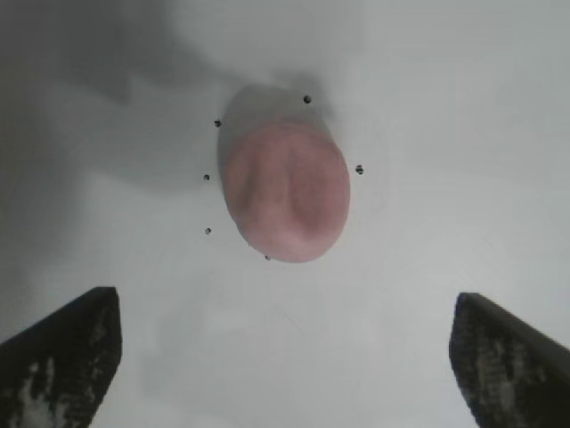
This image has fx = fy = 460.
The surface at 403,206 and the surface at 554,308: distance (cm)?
Best guess: 9.1cm.
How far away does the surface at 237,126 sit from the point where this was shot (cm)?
23.1cm or so.
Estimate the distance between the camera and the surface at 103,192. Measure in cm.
23.7cm from the camera.
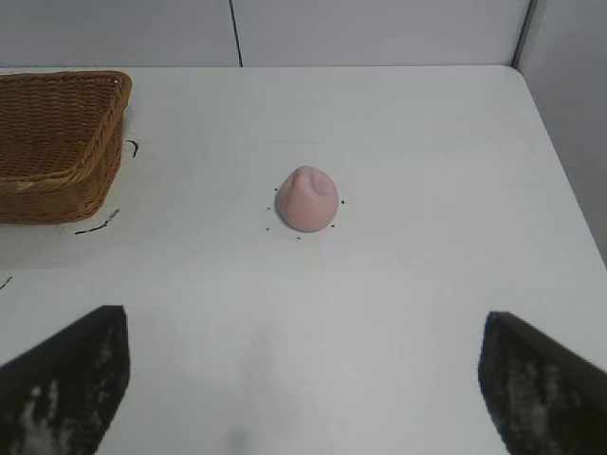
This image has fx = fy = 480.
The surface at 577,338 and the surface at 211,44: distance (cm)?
Best guess: 56.3cm.
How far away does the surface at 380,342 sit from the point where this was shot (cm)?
38.3cm or so.
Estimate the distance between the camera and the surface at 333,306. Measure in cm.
40.8cm from the camera.
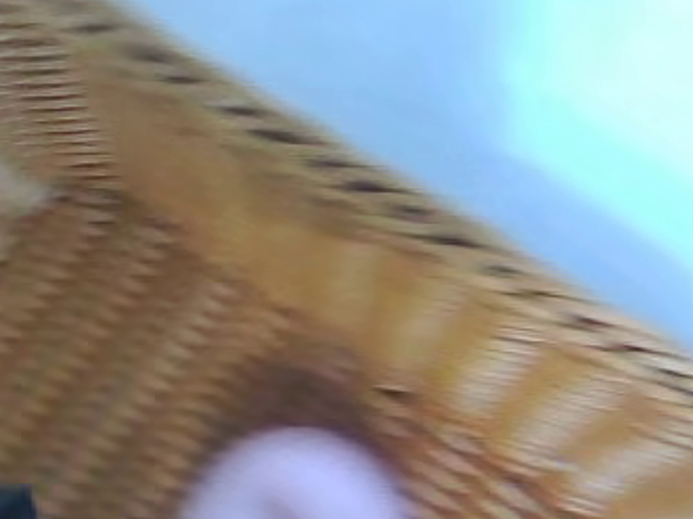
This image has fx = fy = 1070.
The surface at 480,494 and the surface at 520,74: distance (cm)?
Best guess: 12.0cm.
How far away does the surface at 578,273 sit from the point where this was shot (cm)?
29.8cm or so.
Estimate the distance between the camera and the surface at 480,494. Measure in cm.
28.7cm from the camera.
